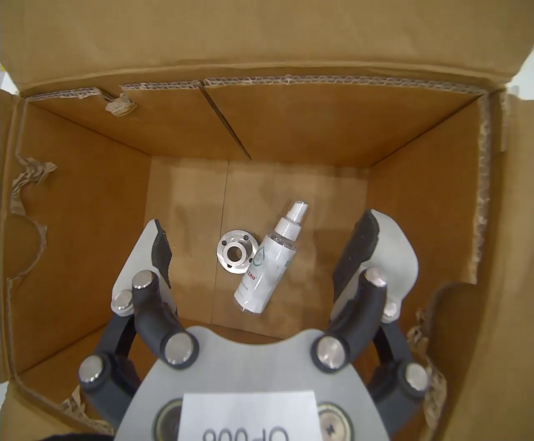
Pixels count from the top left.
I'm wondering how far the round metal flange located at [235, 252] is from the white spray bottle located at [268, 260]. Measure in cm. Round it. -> 6 centimeters
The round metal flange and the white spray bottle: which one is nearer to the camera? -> the white spray bottle
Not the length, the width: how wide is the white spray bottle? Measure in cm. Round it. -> 4 centimeters
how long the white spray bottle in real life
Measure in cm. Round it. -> 13 centimeters
